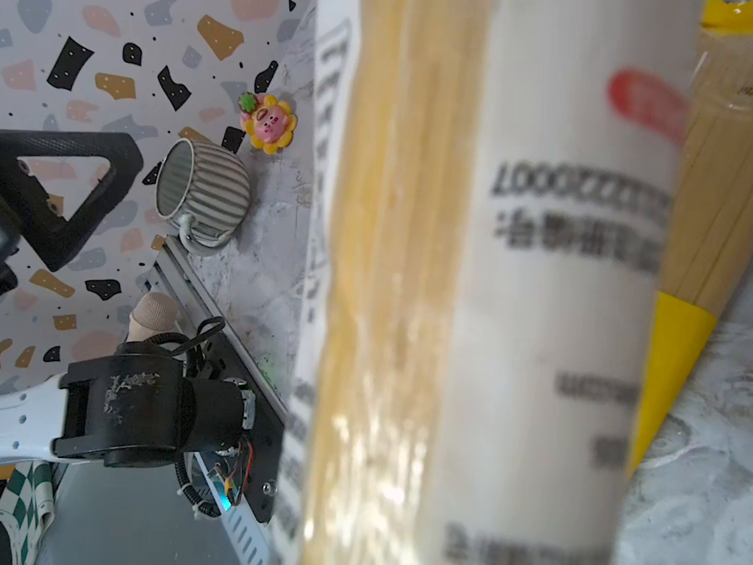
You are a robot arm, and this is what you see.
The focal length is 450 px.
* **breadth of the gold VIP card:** not in the image
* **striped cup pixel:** (199, 186)
